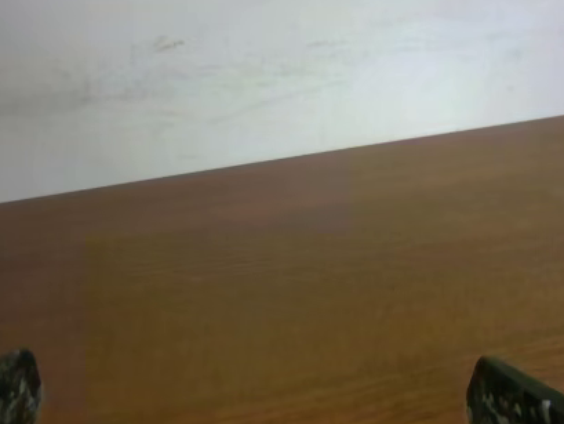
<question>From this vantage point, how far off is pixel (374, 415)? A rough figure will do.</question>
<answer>About 276 mm.</answer>
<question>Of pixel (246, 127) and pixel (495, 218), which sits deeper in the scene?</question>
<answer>Pixel (246, 127).</answer>
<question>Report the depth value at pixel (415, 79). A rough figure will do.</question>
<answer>About 611 mm.</answer>
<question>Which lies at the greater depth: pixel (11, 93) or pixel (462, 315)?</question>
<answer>Pixel (11, 93).</answer>
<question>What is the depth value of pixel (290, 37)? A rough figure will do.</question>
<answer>About 563 mm.</answer>
